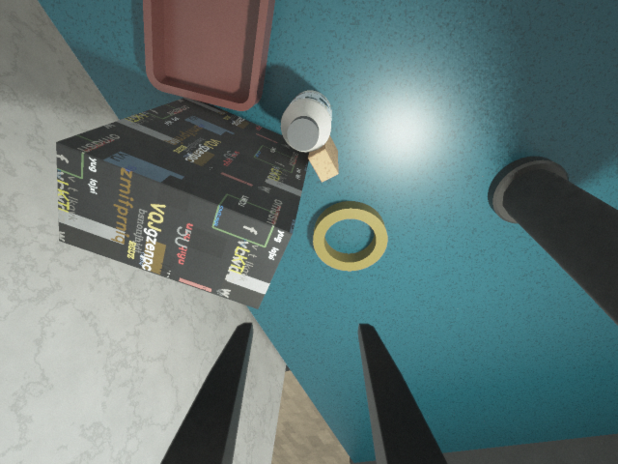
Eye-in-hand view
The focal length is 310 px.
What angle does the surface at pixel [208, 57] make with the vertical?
90 degrees
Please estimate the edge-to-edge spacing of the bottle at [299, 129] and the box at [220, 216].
13 millimetres
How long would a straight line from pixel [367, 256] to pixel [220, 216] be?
292 millimetres
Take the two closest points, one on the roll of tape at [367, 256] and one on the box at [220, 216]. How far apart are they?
50 millimetres
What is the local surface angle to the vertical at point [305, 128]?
90 degrees
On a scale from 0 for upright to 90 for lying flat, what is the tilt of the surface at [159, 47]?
1 degree
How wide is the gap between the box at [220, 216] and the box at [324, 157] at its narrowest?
8 millimetres
